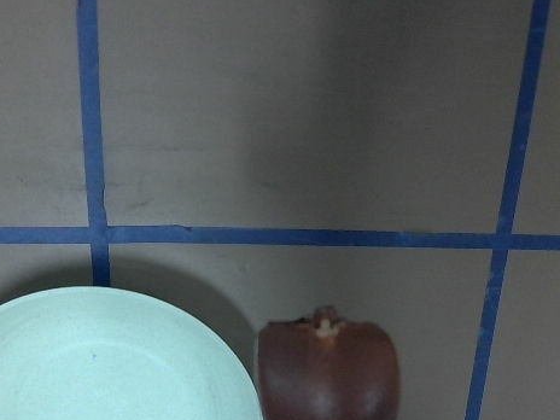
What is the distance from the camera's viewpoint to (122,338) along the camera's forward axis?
13.04 inches

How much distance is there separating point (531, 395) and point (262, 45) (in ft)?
0.935

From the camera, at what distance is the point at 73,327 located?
327 mm

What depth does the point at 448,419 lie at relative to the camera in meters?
0.369

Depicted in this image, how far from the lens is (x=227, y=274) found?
0.331m

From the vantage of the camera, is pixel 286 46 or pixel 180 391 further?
pixel 180 391

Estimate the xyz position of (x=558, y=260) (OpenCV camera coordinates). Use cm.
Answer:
(17.3, 3.1, 34.8)

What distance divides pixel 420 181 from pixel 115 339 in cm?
20.4

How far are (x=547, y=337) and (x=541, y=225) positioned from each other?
77 mm

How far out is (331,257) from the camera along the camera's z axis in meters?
0.335

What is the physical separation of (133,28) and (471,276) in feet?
0.797

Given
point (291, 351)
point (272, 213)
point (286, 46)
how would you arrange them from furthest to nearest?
point (272, 213)
point (286, 46)
point (291, 351)

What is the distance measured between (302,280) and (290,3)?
0.156m

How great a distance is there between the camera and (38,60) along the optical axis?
29.5 cm

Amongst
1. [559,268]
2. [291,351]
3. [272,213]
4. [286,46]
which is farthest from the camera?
[559,268]

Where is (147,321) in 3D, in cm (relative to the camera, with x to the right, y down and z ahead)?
(-7.8, 6.6, 32.6)

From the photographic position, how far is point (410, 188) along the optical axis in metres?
0.329

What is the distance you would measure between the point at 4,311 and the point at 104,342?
0.060 meters

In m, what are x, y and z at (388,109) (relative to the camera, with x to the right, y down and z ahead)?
(0.061, -0.056, 0.317)

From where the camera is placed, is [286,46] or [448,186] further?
[448,186]

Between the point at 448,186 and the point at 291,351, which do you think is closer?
the point at 291,351

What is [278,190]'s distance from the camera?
1.057ft

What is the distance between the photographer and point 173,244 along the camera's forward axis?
324mm
